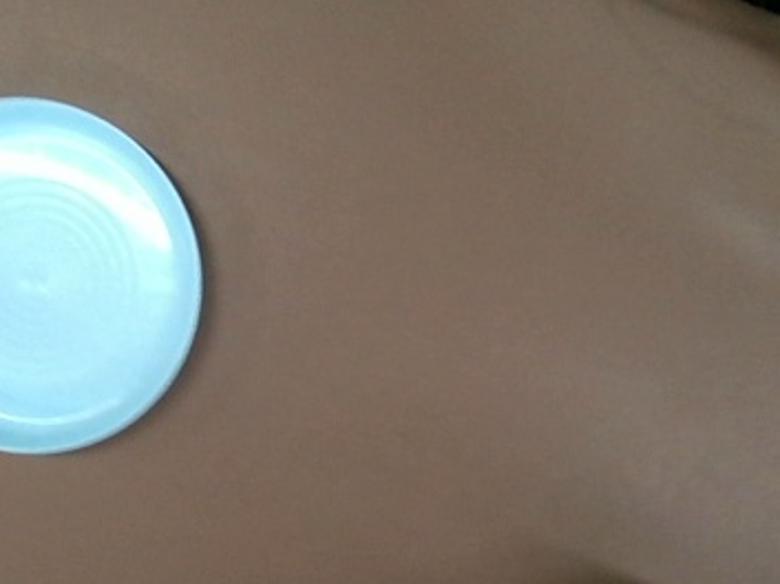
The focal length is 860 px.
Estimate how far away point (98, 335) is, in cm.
46.8
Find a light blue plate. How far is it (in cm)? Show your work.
Position in the image: (27, 262)
Opposite edges: (25, 98), (25, 452)
Span in pixels = 452 − 98 = 354 px
Real span ≈ 18.7 cm
Depth = focal length × real span ÷ span in pixels = 860 × 18.7 ÷ 354 = 45.4 cm
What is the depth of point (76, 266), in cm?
46.3
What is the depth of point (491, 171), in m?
0.467
